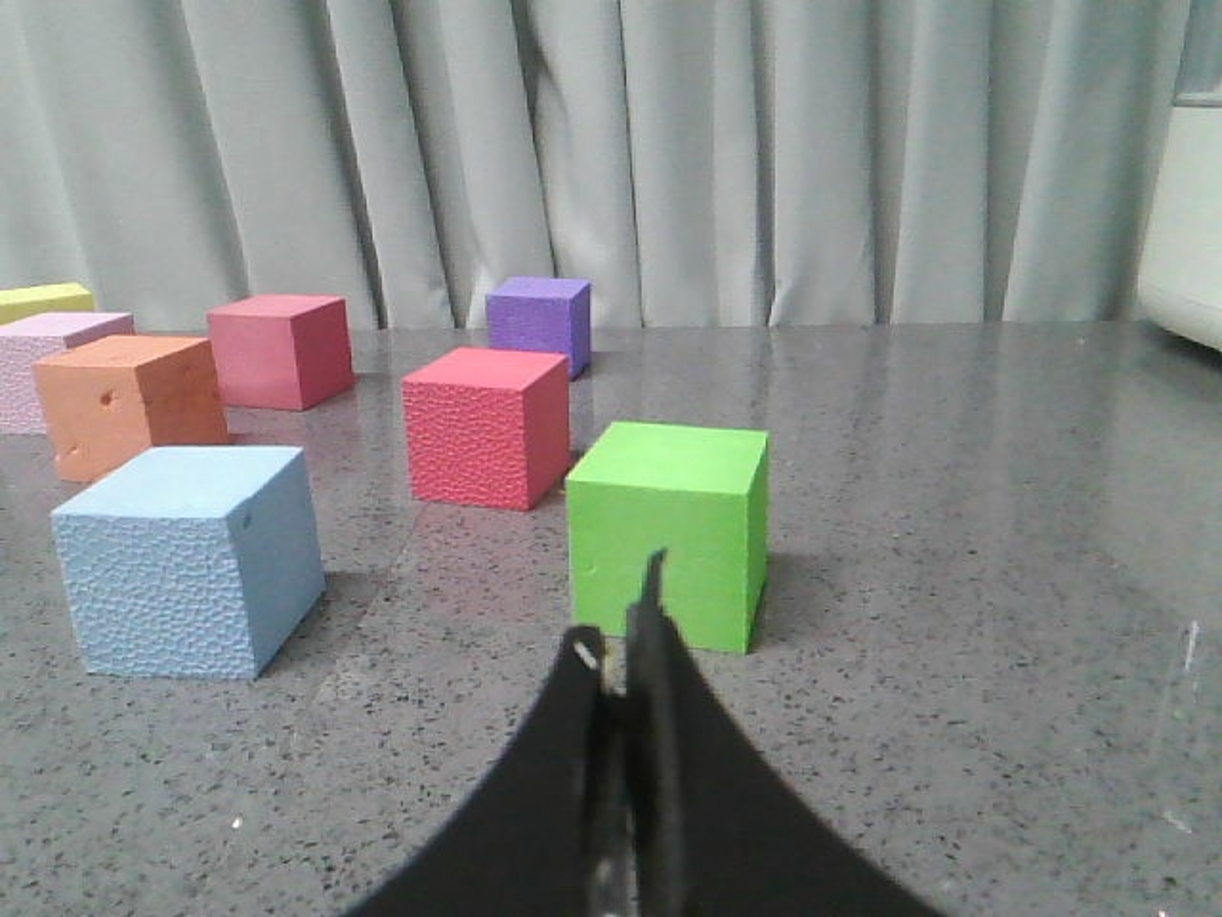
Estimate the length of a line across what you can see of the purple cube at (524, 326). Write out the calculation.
Physical size ≈ 6.7 cm
Edge pixels: (488, 325), (588, 328)
Size in pixels = √((588 − 488)² + (328 − 325)²) = 100 px
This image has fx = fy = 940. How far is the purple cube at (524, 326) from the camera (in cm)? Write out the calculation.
Distance from the camera = focal length × physical size / size in pixels = 940 × 6.7 / 100 = 63.0 cm
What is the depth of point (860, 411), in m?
0.563
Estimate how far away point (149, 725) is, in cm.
29.3
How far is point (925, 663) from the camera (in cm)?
31.1
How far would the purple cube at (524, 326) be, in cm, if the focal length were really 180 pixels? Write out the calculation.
Distance from the camera = focal length × physical size / size in pixels = 180 × 6.7 / 100 = 12.1 cm
